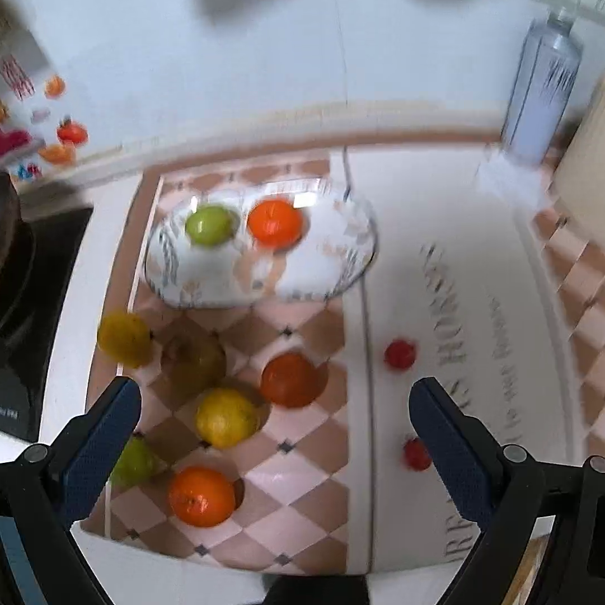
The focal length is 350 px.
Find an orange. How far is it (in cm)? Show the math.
Pixel: (275, 223)
Endpoints: (254, 205), (296, 245)
Size in the image = √((296 − 254)² + (245 − 205)²) = 58 px
Actual size ≈ 6.4 cm
Distance from the camera = focal length × actual size ÷ size in the image = 350 × 6.4 ÷ 58 = 38.6 cm
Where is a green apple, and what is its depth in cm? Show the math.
Pixel: (210, 224)
Endpoints: (212, 203), (212, 248)
Size in the image = 248 − 203 = 45 px
Actual size ≈ 5.3 cm
Distance from the camera = focal length × actual size ÷ size in the image = 350 × 5.3 ÷ 45 = 41.2 cm
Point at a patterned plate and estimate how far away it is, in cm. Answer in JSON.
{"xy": [332, 262], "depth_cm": 38.0}
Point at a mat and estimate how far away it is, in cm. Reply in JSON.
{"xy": [310, 469], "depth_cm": 29.3}
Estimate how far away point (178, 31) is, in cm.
33.8
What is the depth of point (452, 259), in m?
0.361
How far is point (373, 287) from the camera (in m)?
0.366
